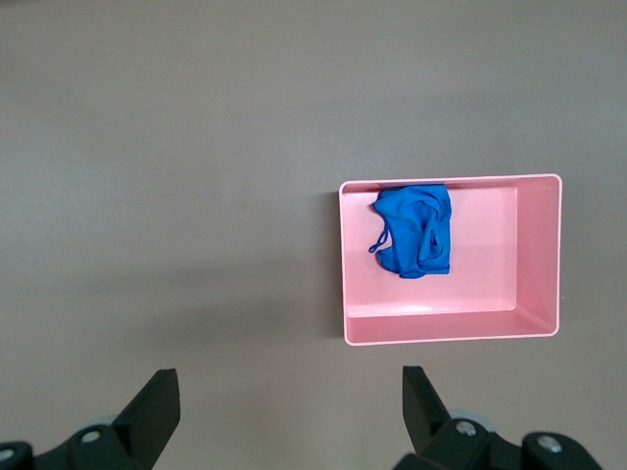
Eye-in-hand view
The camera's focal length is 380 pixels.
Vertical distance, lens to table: 64.7 cm.
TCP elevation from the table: 49.0 cm.
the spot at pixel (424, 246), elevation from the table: 4.8 cm.
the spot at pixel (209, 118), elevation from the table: 0.0 cm.
